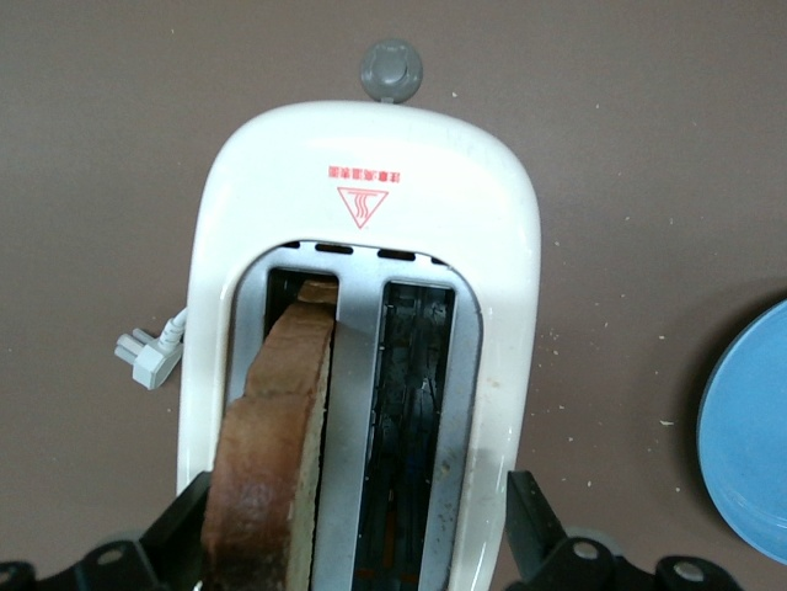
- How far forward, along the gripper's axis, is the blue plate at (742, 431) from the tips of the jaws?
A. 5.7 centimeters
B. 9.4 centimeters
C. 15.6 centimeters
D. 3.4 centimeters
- C
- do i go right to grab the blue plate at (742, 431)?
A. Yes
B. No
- A
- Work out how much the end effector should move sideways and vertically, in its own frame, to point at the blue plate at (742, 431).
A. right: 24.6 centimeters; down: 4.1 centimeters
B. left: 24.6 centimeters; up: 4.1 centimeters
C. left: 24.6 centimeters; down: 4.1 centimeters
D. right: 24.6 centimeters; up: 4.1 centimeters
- A
